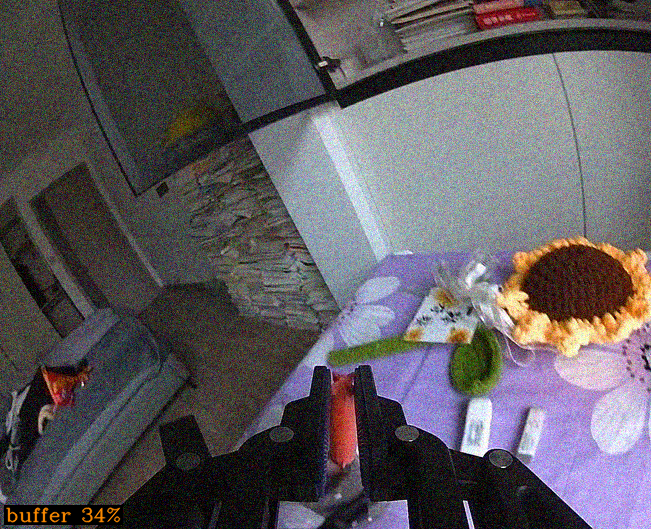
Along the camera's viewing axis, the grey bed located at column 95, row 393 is 1032 mm out.
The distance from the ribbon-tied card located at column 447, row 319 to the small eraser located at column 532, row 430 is 171 mm.
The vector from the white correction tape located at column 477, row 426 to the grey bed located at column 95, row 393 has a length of 1525 mm.
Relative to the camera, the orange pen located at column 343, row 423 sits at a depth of 111 mm.
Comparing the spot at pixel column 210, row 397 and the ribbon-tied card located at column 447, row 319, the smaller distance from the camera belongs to the ribbon-tied card located at column 447, row 319.
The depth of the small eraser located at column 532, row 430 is 198 mm.
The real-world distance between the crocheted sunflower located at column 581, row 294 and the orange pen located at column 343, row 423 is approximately 270 mm.
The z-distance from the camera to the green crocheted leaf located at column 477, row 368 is 281 mm.
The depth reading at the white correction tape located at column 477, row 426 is 227 mm.
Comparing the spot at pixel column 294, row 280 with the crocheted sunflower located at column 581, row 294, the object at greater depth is the spot at pixel column 294, row 280.
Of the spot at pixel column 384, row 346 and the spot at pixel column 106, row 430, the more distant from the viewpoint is the spot at pixel column 106, row 430.
